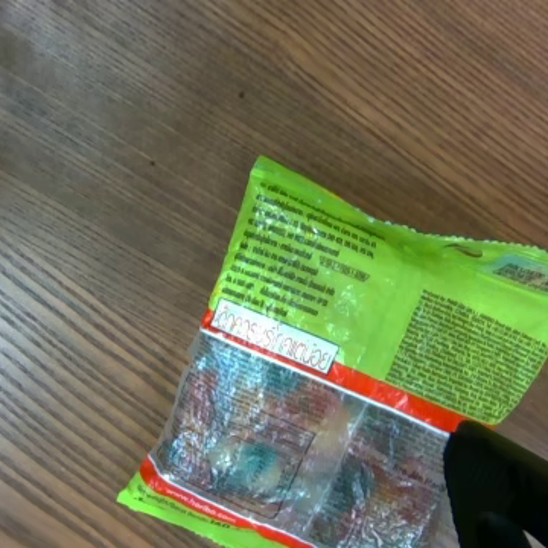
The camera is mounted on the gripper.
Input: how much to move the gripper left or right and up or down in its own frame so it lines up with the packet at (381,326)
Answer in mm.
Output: The alignment correction needed for the packet at (381,326) in gripper coordinates is 68 mm to the right and 28 mm down.
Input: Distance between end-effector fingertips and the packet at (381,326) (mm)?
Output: From the fingertips, the distance to the packet at (381,326) comes to 116 mm.
